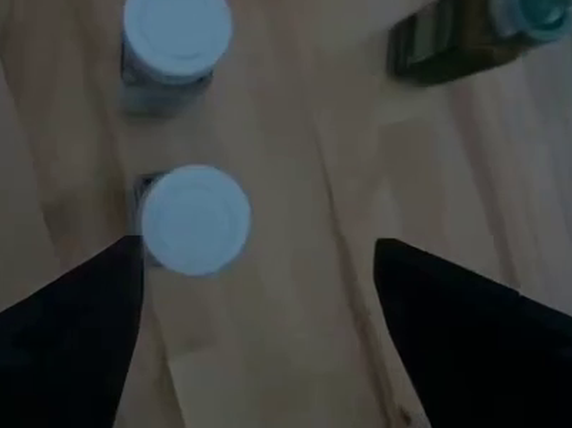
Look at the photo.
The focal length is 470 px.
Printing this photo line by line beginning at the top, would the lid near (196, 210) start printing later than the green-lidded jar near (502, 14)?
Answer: yes
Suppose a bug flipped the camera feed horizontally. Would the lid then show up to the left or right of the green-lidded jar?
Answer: right
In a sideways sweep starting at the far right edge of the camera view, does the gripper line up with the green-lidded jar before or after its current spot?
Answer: before
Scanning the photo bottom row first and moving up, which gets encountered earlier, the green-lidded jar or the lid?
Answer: the lid
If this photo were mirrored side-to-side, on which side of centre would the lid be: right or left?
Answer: right
